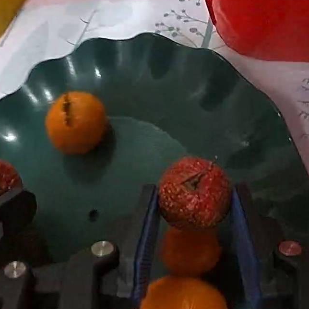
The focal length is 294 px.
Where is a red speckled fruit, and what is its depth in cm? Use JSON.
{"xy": [194, 197], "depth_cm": 10.6}
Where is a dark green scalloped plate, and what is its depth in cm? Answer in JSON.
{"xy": [241, 93], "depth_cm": 15.7}
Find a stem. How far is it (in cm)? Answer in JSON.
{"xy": [67, 106], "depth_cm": 15.8}
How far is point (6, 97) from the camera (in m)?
0.191
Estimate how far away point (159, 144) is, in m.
0.172
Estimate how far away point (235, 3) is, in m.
0.144
